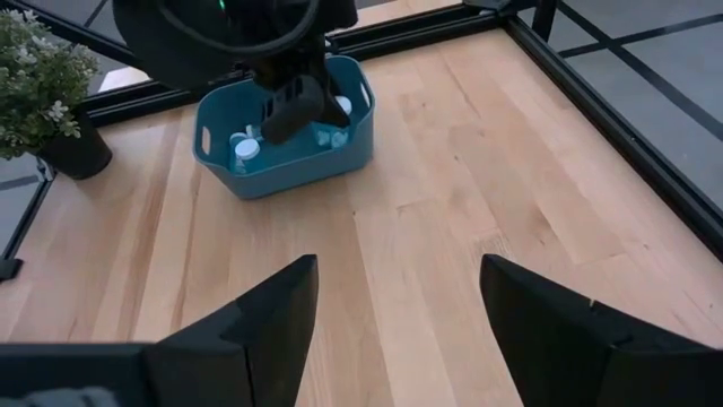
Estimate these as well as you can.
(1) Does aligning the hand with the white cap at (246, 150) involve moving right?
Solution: no
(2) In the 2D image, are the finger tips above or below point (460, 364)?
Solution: above
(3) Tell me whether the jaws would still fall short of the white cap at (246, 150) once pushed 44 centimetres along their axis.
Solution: no
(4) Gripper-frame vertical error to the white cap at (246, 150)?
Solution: down: 2.9 centimetres
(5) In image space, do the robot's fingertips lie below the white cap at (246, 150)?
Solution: yes
